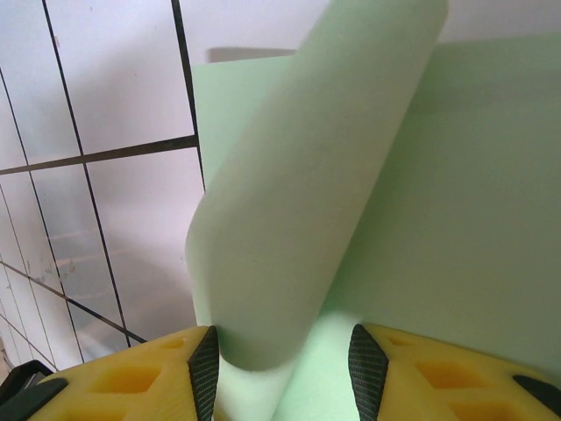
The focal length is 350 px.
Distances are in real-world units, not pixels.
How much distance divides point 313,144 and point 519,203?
0.142 feet

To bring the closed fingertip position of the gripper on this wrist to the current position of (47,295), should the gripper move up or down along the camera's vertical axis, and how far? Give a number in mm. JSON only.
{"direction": "down", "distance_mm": 36}

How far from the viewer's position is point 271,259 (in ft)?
0.314

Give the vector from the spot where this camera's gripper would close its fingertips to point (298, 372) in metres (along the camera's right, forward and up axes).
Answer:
(0.004, 0.018, -0.016)

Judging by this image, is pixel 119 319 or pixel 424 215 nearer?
pixel 424 215

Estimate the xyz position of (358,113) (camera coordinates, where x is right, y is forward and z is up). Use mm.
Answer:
(17, 76, 22)

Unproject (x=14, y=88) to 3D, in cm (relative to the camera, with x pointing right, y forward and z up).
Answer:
(-17.1, 22.1, 8.1)

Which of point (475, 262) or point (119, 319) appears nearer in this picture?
point (475, 262)

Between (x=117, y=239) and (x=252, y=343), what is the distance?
0.345ft

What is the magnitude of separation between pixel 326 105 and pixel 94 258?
18.0 centimetres

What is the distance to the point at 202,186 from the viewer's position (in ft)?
0.392

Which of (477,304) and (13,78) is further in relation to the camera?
(13,78)

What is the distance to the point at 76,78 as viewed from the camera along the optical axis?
161 mm

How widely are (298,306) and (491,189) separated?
5.7 centimetres

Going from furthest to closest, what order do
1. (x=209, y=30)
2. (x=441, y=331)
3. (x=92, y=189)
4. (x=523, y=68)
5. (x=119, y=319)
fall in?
(x=119, y=319) → (x=92, y=189) → (x=209, y=30) → (x=441, y=331) → (x=523, y=68)

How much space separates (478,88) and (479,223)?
25 millimetres

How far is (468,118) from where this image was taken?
0.064m

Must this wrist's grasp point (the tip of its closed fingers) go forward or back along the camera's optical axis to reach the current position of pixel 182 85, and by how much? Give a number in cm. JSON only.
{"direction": "forward", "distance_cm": 2.0}

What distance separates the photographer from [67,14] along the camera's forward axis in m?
0.151

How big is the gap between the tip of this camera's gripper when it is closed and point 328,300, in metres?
0.016

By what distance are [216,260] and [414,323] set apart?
5.9 centimetres

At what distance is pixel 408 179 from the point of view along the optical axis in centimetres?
7.4

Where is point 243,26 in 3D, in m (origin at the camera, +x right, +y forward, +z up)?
(-0.010, 0.091, 0.050)

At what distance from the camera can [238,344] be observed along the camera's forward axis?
10.8cm

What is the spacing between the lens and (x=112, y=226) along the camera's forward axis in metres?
0.176

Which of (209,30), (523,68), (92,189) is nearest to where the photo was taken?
(523,68)

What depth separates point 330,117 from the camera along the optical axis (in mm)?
79
